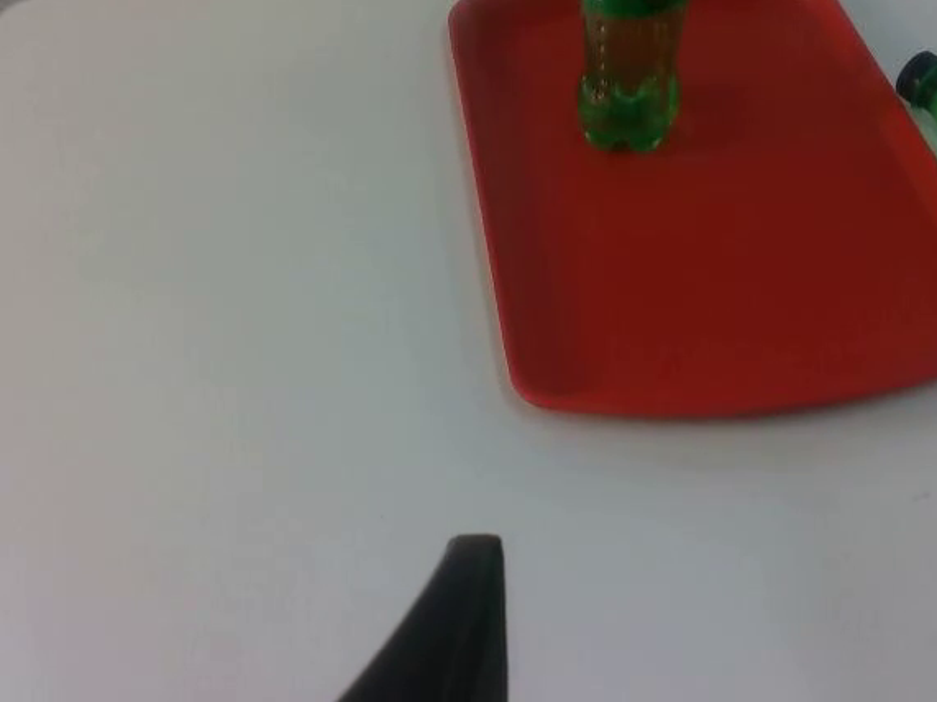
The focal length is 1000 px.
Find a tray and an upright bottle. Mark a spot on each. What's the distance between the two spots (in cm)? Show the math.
Tray: pixel (772, 278), depth ≈ 52.5 cm
Upright bottle: pixel (632, 30), depth ≈ 52.3 cm
Offset across the image ≈ 14.8 cm
Depth offset = 52.5 − 52.3 = 0.2 cm
Distance = √(offset across the image² + depth offset²) = √(14.8² + 0.2²) = 14.8 cm
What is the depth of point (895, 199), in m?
0.561
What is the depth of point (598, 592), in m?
0.417
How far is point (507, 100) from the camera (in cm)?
62.4
